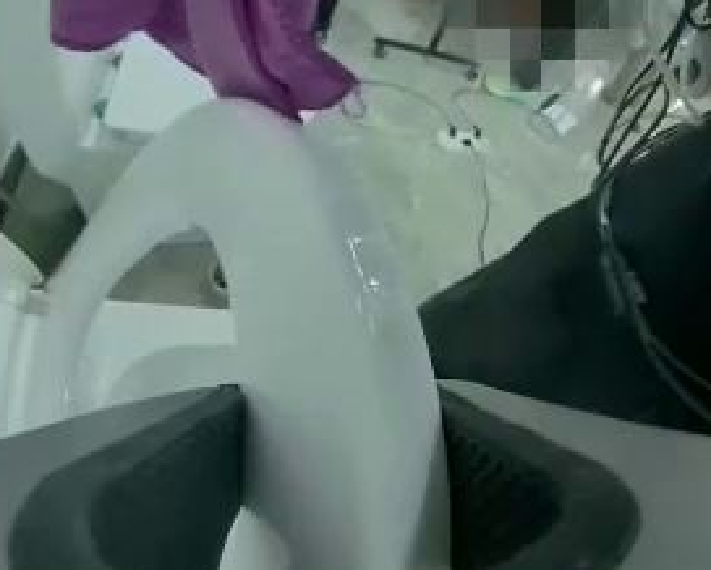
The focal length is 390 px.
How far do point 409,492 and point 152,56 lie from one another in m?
0.952

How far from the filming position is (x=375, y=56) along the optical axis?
1.797 m

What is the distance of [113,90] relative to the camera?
2.105 ft

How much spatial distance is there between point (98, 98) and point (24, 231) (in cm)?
54.6

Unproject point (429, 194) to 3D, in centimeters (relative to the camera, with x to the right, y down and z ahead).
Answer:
(28.8, -33.6, 148.3)

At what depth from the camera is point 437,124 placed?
5.566ft

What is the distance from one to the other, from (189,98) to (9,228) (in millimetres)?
703

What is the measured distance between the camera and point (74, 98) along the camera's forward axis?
545mm

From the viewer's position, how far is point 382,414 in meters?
0.096

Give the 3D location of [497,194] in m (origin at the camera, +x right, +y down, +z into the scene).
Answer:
(0.604, -0.361, 1.610)

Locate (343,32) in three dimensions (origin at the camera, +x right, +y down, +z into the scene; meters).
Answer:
(-0.042, -1.318, 1.813)

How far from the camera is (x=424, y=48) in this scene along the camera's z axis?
1894mm

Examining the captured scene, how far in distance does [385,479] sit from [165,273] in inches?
40.11

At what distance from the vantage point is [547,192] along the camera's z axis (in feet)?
5.652

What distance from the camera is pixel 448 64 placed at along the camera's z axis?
1988mm

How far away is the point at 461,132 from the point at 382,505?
6.095 feet

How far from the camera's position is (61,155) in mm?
601
